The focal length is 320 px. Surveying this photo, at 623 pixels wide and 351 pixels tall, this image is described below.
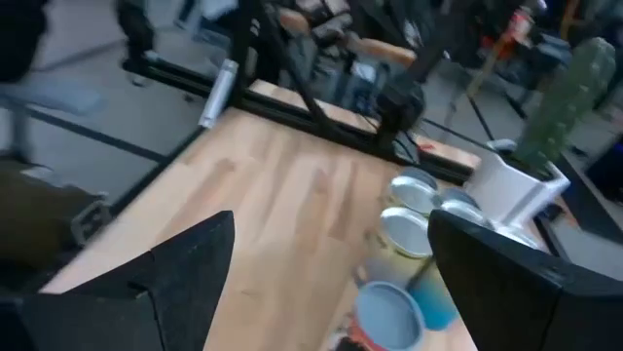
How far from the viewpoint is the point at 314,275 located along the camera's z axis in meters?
0.43

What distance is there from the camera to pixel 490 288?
7.7 cm

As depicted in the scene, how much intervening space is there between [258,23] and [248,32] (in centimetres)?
2.6

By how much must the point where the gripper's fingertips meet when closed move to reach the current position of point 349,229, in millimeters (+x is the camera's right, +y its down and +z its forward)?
(56, 71, 407)

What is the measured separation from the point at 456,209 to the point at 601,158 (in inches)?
144.44

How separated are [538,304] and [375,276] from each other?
31.6 cm

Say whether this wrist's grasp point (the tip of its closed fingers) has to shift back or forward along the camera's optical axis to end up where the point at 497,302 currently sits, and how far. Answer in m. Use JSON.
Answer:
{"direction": "back", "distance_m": 0.035}

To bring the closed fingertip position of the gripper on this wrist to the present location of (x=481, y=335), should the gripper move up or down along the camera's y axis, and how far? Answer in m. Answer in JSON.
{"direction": "down", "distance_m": 0.023}

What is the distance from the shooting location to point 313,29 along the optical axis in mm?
402

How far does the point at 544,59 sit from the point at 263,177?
4788 mm

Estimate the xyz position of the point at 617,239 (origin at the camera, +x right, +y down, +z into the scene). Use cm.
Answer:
(226.4, 47.4, 230.5)

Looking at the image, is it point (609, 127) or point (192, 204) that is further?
point (609, 127)

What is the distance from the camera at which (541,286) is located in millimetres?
62

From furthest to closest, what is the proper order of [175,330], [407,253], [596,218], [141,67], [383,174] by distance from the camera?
[596,218] > [141,67] > [383,174] > [407,253] > [175,330]

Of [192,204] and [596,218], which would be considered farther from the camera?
[596,218]

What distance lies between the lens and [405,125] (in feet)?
2.20

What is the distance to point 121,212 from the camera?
43.1 cm

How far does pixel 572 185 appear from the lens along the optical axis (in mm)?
2836

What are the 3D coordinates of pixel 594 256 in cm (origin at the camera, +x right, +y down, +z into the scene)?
(187.2, 53.8, 205.8)

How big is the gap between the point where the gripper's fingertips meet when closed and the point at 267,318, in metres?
0.30

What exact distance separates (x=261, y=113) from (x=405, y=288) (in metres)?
0.50

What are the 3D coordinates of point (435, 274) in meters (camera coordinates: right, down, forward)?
(0.132, 0.104, 0.329)

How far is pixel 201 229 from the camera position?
0.290ft

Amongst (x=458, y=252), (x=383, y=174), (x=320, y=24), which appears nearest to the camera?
(x=458, y=252)

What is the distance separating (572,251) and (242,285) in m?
2.47

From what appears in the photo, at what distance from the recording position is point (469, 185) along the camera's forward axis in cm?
63.6
